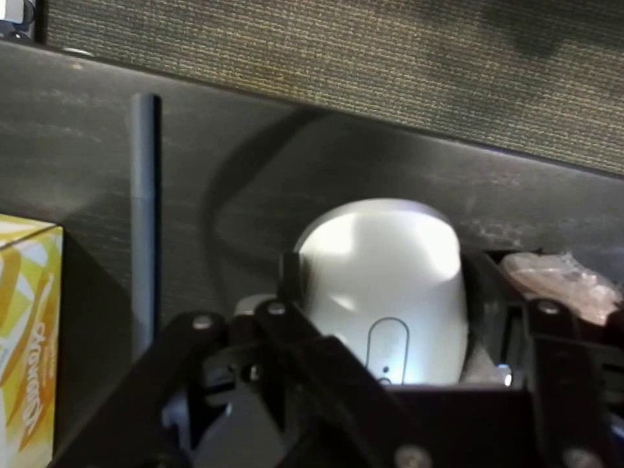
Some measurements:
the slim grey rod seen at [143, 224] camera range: 6.9 in.
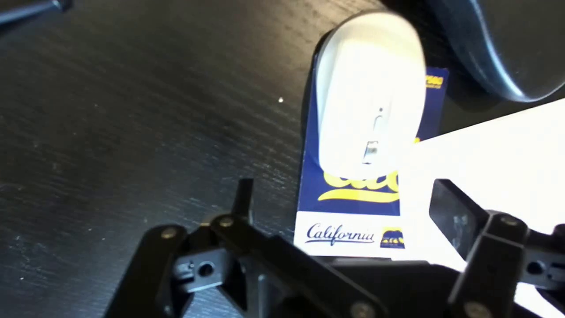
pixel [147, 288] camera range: 3.3 in.
